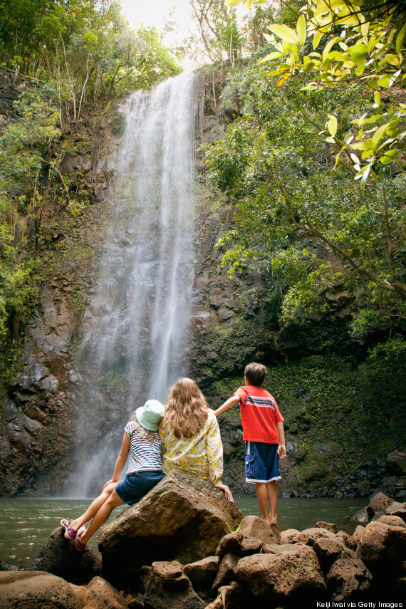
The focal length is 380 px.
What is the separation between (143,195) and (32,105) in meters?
5.16

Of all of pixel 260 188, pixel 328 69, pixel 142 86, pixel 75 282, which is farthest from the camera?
pixel 142 86

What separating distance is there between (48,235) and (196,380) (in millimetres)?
8016

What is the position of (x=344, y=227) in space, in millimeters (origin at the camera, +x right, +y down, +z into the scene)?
(2887, -1571, 7750)

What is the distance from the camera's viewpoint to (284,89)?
29.0ft

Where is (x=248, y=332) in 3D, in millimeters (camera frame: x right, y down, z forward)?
(1342, 824, 11266)

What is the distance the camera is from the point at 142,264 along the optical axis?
13.9 meters

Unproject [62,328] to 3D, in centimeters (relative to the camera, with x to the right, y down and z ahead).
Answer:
(-450, 77, 1213)

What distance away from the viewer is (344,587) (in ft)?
7.22

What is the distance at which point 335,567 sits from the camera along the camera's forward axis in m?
2.32

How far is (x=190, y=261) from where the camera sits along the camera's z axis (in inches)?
541

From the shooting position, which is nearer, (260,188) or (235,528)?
(235,528)

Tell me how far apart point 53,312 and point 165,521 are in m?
10.7

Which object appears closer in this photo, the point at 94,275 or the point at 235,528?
the point at 235,528

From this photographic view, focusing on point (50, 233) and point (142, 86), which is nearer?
point (50, 233)

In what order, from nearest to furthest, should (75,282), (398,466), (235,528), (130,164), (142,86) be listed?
(235,528) < (398,466) < (75,282) < (130,164) < (142,86)

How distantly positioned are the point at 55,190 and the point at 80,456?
10332mm

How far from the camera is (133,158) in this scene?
16.7m

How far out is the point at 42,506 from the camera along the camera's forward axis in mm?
7621

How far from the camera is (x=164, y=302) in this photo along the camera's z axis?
1289cm

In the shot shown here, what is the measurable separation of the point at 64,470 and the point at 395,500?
25.4 ft

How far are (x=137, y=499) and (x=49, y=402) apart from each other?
8.46 metres

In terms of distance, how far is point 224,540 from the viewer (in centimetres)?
260
